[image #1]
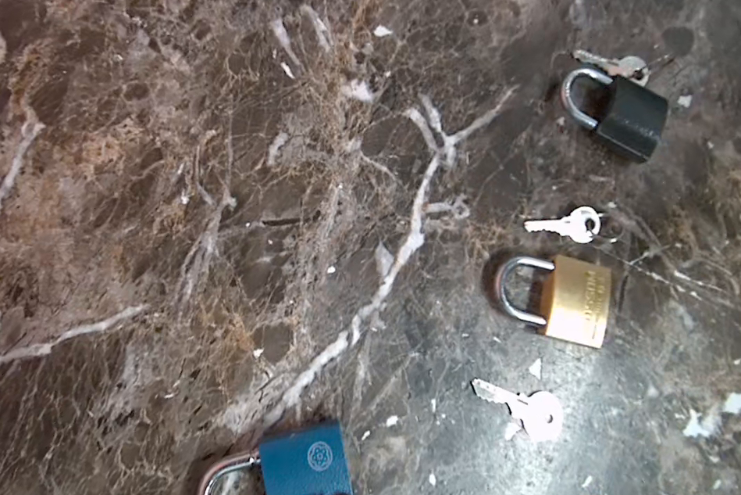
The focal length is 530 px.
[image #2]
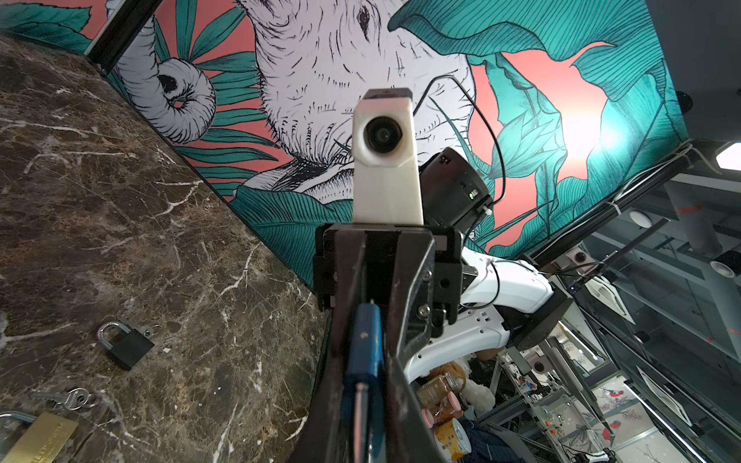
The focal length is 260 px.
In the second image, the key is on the left.
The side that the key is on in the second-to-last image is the right.
